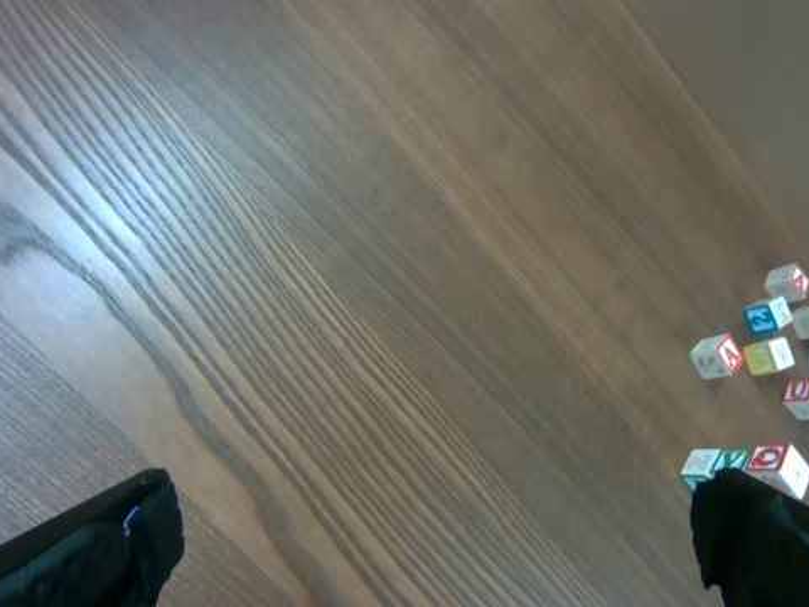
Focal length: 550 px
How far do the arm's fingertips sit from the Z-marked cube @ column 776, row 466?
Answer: 41.5 cm
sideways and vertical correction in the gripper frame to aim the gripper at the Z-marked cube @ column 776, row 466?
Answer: 25.1 cm right, 22.0 cm down
